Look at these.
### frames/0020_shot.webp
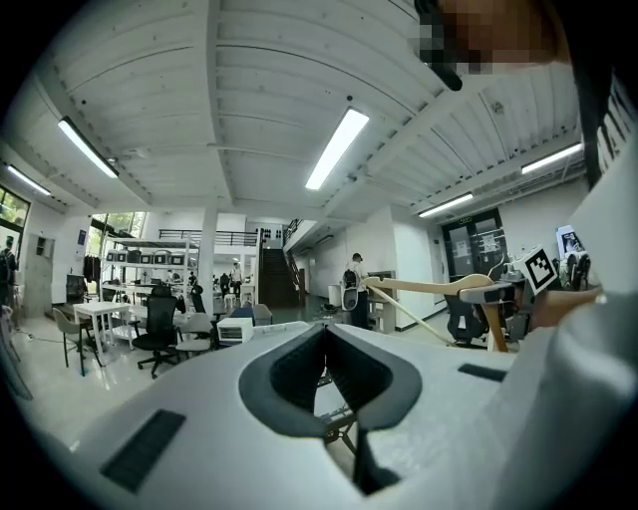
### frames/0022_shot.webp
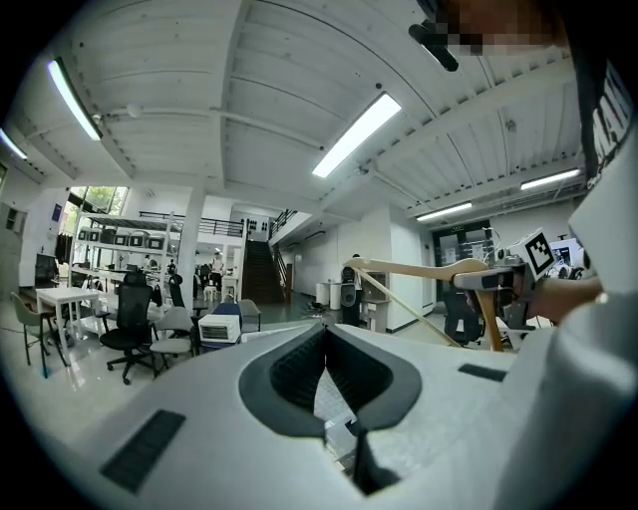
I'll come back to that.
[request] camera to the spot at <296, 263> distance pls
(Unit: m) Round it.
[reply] 6.1
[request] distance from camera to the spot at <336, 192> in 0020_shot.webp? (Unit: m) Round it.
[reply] 2.8
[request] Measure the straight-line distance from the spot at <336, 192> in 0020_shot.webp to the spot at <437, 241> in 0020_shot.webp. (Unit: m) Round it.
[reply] 3.4
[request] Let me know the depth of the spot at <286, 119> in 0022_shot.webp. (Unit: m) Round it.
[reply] 1.3
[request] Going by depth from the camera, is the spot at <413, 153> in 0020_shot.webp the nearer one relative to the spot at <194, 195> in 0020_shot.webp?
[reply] Yes.
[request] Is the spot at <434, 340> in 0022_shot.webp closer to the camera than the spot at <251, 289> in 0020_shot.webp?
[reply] Yes.
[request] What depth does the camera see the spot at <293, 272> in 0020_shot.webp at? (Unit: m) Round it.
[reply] 5.2
